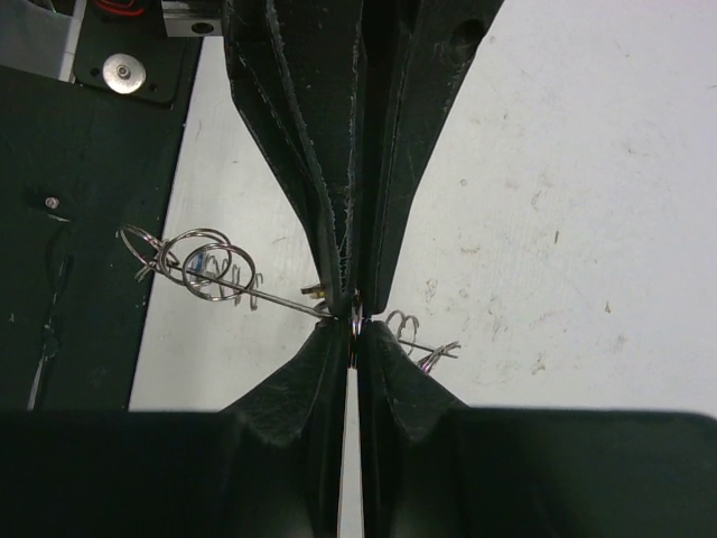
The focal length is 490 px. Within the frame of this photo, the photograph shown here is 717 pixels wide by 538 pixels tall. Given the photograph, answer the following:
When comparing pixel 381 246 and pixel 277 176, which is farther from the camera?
pixel 277 176

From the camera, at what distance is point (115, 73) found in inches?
14.02

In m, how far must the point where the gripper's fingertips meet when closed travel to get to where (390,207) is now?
0.045

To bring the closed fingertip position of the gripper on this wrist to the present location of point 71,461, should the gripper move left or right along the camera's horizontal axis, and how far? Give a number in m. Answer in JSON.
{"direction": "left", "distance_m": 0.017}

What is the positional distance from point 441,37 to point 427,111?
0.016 meters

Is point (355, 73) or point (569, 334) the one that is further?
point (569, 334)

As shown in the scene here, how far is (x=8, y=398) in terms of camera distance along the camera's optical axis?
0.343 metres

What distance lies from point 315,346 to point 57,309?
0.313m

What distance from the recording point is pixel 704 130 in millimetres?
516

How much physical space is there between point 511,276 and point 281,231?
0.217 m

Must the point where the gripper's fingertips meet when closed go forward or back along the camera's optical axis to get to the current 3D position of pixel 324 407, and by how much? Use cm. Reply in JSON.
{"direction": "back", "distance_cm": 5.7}

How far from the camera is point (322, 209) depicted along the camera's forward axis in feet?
0.400

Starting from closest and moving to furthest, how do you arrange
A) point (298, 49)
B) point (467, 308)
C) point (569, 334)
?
point (298, 49) < point (467, 308) < point (569, 334)

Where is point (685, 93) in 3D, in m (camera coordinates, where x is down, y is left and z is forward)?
(-0.186, -0.347, 0.508)

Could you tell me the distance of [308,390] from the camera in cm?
9.0

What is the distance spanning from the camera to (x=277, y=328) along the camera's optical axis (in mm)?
397

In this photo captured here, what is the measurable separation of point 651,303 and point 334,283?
1.577 feet

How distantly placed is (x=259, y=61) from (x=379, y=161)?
43mm

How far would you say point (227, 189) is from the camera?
1.264 ft

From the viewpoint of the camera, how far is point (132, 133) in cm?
36.4

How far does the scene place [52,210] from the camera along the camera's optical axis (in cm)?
34.9

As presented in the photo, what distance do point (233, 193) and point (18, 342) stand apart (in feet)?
0.613

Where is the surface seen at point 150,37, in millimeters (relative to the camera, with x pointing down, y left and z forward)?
(-174, 156, 363)

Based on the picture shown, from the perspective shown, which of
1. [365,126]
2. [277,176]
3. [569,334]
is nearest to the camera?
[365,126]

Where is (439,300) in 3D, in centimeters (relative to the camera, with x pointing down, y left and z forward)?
(2.9, -7.3, 43.5)

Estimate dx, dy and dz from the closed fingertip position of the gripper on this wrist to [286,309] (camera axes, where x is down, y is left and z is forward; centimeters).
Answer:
(1.5, 5.7, 24.9)

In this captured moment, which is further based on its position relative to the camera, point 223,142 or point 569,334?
point 569,334
